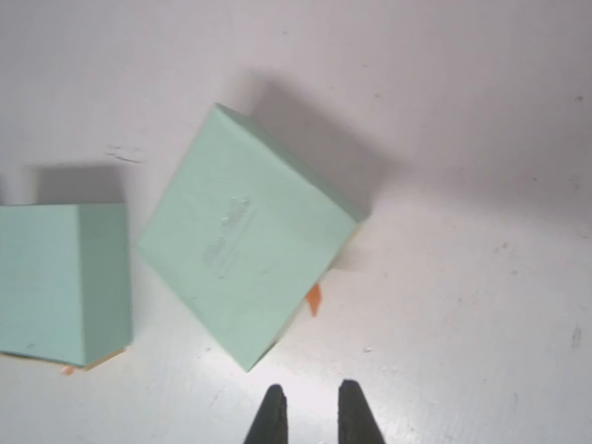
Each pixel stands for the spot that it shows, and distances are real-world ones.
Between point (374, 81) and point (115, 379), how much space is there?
246 millimetres

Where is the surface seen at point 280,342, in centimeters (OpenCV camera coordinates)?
(-1.0, 6.5, 19.9)

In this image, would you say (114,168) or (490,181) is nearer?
(490,181)

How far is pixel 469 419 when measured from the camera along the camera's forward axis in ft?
0.58

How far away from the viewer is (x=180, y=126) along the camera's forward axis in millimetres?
208

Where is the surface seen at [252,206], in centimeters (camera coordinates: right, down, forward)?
(-2.1, -0.7, 16.0)

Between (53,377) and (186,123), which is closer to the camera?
(186,123)

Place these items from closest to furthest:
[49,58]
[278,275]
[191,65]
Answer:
[278,275] < [191,65] < [49,58]

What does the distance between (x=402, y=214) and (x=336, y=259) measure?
0.04m

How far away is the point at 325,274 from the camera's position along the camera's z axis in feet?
0.62

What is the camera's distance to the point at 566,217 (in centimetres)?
16.2

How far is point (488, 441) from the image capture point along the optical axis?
176 millimetres

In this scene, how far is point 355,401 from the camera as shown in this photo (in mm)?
82

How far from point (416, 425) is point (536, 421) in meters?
0.05

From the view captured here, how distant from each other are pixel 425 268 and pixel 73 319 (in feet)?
0.66

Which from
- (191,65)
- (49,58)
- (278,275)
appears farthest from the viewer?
(49,58)

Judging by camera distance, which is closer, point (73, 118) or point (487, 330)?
point (487, 330)

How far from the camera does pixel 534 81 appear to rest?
0.16m

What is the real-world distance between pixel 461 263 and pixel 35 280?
24.6cm

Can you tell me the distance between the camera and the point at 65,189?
0.770 ft

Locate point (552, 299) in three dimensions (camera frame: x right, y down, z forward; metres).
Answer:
(0.117, 0.032, 0.165)

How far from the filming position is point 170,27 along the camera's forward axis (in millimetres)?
205

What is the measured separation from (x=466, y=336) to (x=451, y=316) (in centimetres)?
1.1
